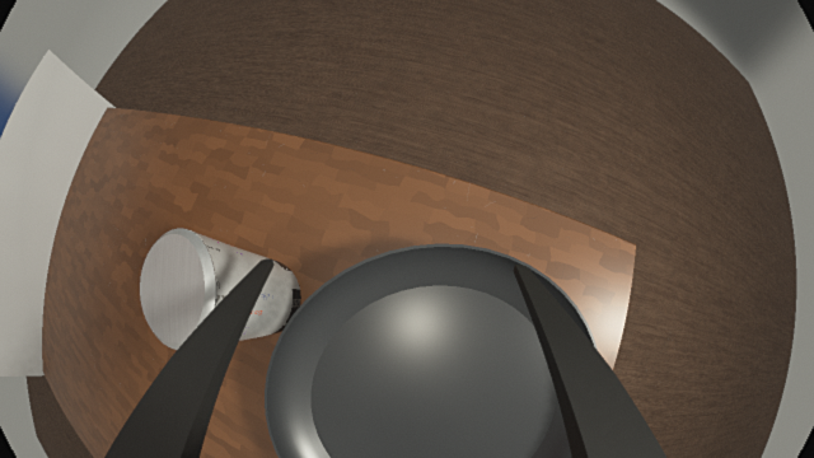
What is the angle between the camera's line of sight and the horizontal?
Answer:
76 deg
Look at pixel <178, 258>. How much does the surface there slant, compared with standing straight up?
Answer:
90 deg
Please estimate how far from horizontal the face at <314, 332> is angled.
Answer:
42 deg
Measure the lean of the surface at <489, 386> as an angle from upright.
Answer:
90 deg
